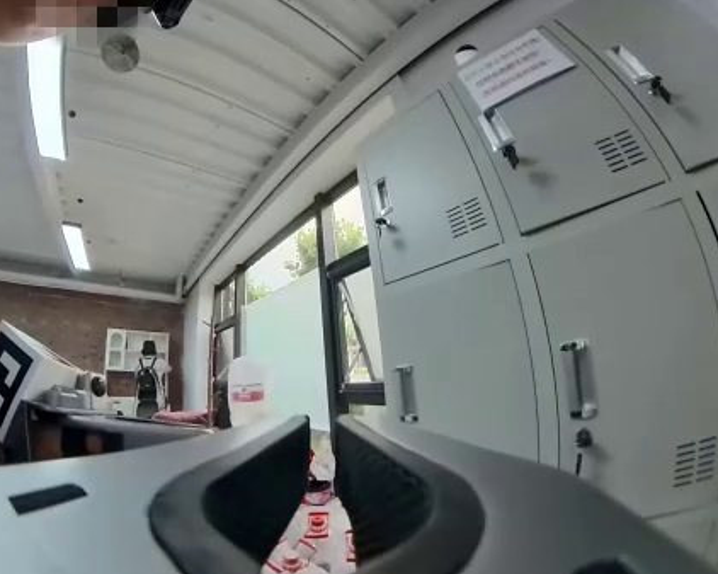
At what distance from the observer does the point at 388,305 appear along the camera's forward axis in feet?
1.82

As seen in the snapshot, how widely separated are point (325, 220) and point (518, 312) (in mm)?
1808

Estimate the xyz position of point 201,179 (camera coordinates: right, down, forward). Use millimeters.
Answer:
(-1439, -1026, 2030)

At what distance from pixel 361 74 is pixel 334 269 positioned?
1.29 m

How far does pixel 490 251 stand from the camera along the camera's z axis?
43.0cm

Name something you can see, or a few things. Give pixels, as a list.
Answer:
- lockers [570, 309]

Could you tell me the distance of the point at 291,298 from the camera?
2374 mm

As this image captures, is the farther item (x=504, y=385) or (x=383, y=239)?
(x=383, y=239)

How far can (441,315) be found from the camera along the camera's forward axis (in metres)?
0.47

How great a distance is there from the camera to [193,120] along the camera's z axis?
4.733 feet

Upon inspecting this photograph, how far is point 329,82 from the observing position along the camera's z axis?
4.743ft

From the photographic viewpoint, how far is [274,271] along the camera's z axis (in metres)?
2.76

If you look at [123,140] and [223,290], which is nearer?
[123,140]

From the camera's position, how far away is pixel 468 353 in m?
0.43

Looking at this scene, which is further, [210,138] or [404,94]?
[210,138]

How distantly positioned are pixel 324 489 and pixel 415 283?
143.5cm

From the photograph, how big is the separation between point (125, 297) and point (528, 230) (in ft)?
17.87

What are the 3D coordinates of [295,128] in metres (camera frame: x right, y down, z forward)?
(-0.458, -1.225, 1.763)
